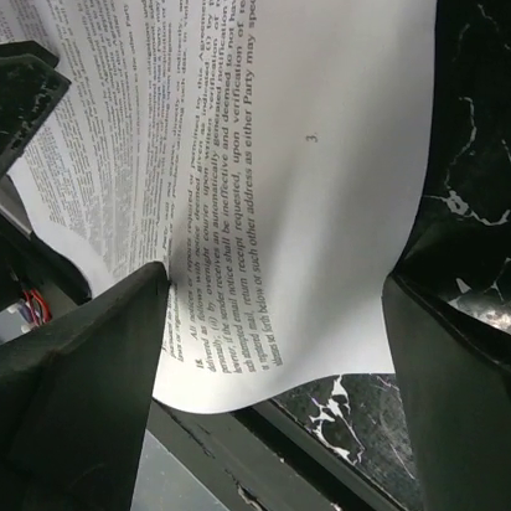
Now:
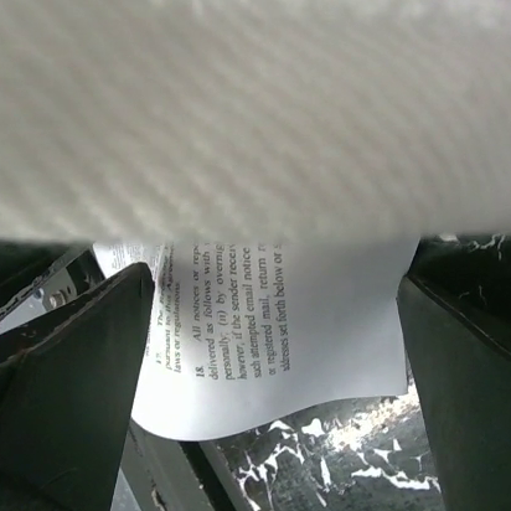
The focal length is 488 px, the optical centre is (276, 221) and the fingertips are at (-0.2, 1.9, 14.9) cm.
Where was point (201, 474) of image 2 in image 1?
[276, 446]
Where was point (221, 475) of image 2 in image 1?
[295, 436]
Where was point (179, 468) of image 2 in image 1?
[250, 448]
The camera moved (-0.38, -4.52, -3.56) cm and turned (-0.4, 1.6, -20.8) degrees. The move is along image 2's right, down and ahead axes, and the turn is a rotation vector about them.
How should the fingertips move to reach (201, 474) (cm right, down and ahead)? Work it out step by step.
In image 1: (276, 446)
Lens distortion: small
Corrected for the turn = (276, 446) rotated by (0.4, -1.6, 20.8) degrees = (183, 425)
Parallax in y = 425 - 474 = -49 px
Pixels from centre = 425 - 221 = 204 px
Depth = (focal length × move down - pixels from centre × move ahead) / parallax = (488 × (-4.52) - 204 × (-3.56)) / (-49) = (-2205.76 - (-726.24)) / (-49) = -1479.52 / (-49) = 30.2 cm
Right of the camera ≈ -4.7 cm
Down from the camera ≈ 15.9 cm
Offset = (right, down, depth) - fingertips = (-4.7, 15.9, 30.2) - (-0.2, 1.9, 14.9) = (-4.5, 14.0, 15.3) cm
If I closed now, would that point be between the fingertips? no
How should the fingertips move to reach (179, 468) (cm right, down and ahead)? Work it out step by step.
In image 1: (250, 448)
Lens distortion: small
Corrected for the turn = (250, 448) rotated by (0.4, -1.6, 20.8) degrees = (158, 418)
Parallax in y = 418 - 468 = -50 px
Pixels from centre = 418 - 221 = 197 px
Depth = (focal length × move down - pixels from centre × move ahead) / parallax = (488 × (-4.52) - 197 × (-3.56)) / (-50) = (-2205.76 - (-701.32)) / (-50) = -1504.44 / (-50) = 30.1 cm
Right of the camera ≈ -6.1 cm
Down from the camera ≈ 15.4 cm
Offset = (right, down, depth) - fingertips = (-6.1, 15.4, 30.1) - (-0.2, 1.9, 14.9) = (-5.9, 13.5, 15.2) cm
If I closed now, would that point be between the fingertips? no
